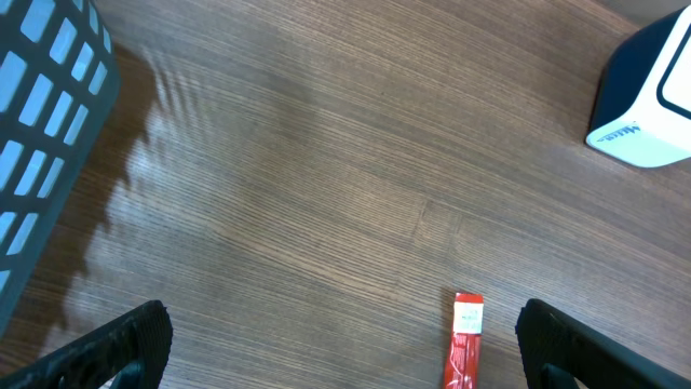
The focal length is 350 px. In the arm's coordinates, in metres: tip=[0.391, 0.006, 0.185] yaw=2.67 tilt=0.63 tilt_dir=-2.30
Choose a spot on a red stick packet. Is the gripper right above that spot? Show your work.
Red stick packet: at (469, 303)
Where the gripper would land: (299, 271)
Offset right in the picture ≈ 0.150 m
Offset up in the picture ≈ -0.028 m
Picture right, in the arm's axes = (cos(yaw), sin(yaw)) = (cos(2.67), sin(2.67)) = (-0.891, 0.454)
Picture up, in the arm's axes = (-sin(yaw), cos(yaw)) = (-0.454, -0.891)
Move = offset right * picture right + offset up * picture up = 0.150 * (-0.891, 0.454) + (-0.028) * (-0.454, -0.891) = (-0.121, 0.093) m
New position = tip + move = (0.391, 0.006) + (-0.121, 0.093) = (0.270, 0.099) m
Distance to move = sqrt((-0.121)^2 + 0.093^2) = 0.153 m
Lined up (within 0.02 m)? 0.153 >= 0.02, so no
